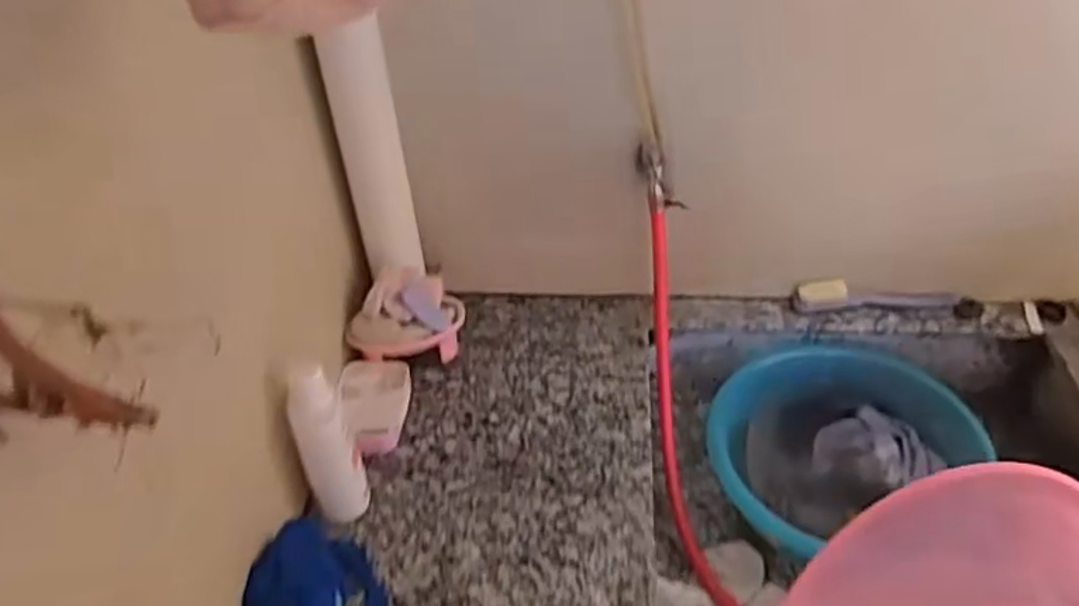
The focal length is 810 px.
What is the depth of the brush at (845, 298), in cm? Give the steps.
Opposite edges: (792, 302), (959, 296)
Actual size across the line of sight ≈ 23.8 cm
Apparent size = √((959 − 792)² + (302 − 296)²) = 167 px
Depth = focal length × actual size / apparent size = 810 × 23.8 / 167 = 115.4 cm
